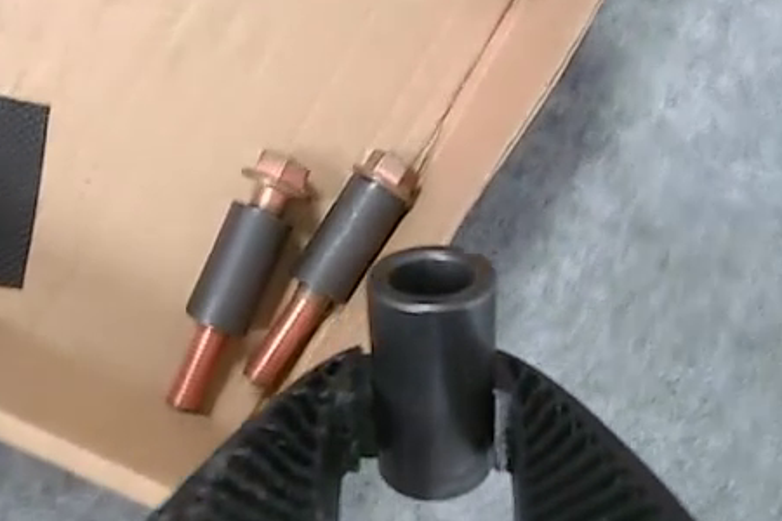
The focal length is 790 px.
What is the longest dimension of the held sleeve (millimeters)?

Maybe 42 mm.

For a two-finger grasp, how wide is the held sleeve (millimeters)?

Around 20 mm, I'd say.

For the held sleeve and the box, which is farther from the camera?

The box is more distant.

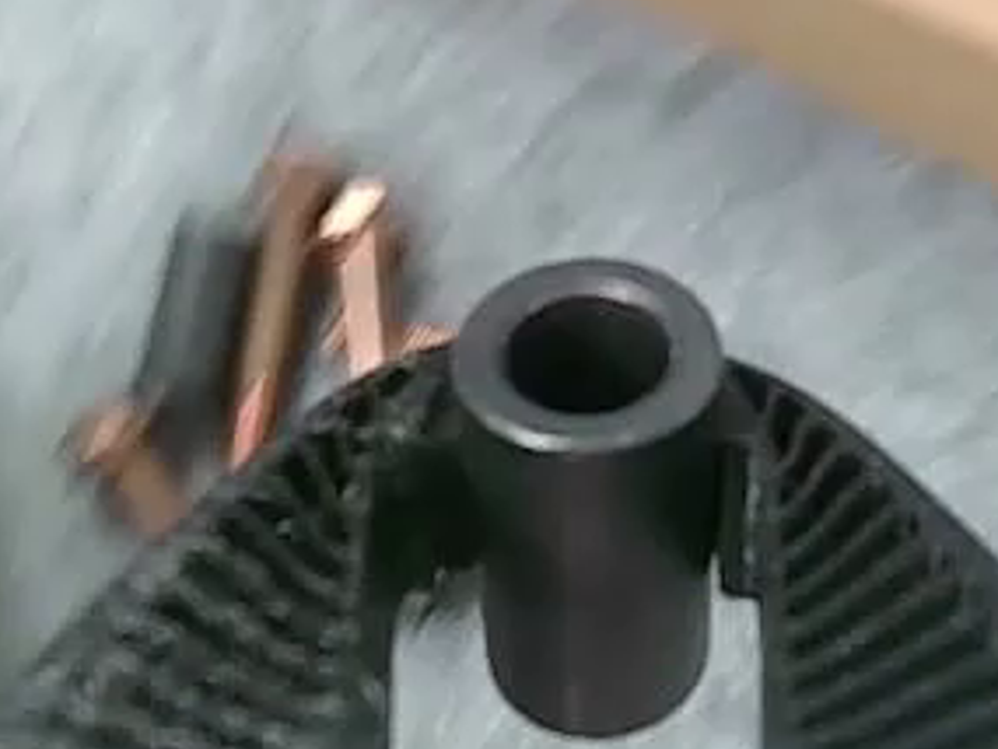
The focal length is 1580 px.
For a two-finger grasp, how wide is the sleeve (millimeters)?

Around 20 mm, I'd say.

